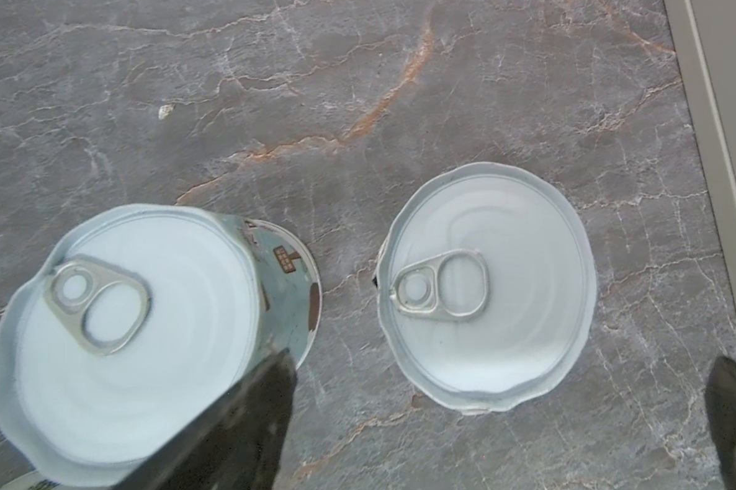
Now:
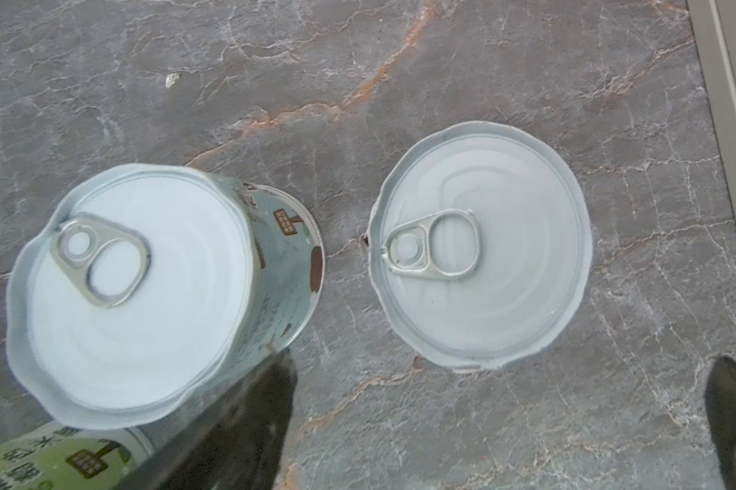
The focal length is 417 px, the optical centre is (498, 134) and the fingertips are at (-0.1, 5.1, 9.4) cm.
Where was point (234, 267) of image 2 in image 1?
[239, 310]
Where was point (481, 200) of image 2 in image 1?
[488, 239]
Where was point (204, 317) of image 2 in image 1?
[206, 363]
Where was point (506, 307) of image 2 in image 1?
[513, 347]
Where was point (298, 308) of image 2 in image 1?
[296, 348]
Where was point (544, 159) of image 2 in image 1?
[548, 199]
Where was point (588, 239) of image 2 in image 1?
[592, 277]
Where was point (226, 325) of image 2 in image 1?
[229, 372]
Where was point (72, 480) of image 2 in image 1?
out of view
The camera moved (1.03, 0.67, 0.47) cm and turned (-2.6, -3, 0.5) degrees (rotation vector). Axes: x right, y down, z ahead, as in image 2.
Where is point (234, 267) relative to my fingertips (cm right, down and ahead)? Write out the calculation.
Match in image 1: (239, 310)
Lens distortion: small
Without the rotation = (239, 310) rotated by (2.6, 3, -0.5) degrees = (274, 285)
Parallax in x = 274 - 234 = 40 px
Pixels from centre = 274 - 498 = -224 px
Depth = (focal length * move right - pixels from centre * move ahead) / parallax = (417 * 1.03 - (-224) * 0.47) / 40 = (429.51 - (-105.28)) / 40 = 534.79 / 40 = 13.4 cm
Right of the camera ≈ -8.5 cm
Down from the camera ≈ 4.0 cm
Offset = (right, down, depth) - fingertips = (-8.5, 4.0, 13.4) - (-0.1, 5.1, 9.4) = (-8.4, -1.1, 4.0) cm
Between the fingers? no
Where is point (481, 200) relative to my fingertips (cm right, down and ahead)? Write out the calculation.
Match in image 1: (488, 239)
Lens distortion: small
Without the rotation = (488, 239) rotated by (2.6, 3, -0.5) degrees = (511, 219)
Parallax in x = 511 - 481 = 30 px
Pixels from centre = 511 - 498 = 13 px
Depth = (focal length * move right - pixels from centre * move ahead) / parallax = (417 * 1.03 - 13 * 0.47) / 30 = (429.51 - 6.11) / 30 = 423.4 / 30 = 14.1 cm
Right of the camera = (x - centre x) * depth / focal length = (481 - 498) * 14.1 / 417 = -0.6 cm
Down from the camera = (y - centre y) * depth / focal length = (200 - 134) * 14.1 / 417 = 2.2 cm
Offset = (right, down, depth) - fingertips = (-0.6, 2.2, 14.1) - (-0.1, 5.1, 9.4) = (-0.5, -2.9, 4.7) cm
Between the fingers? no
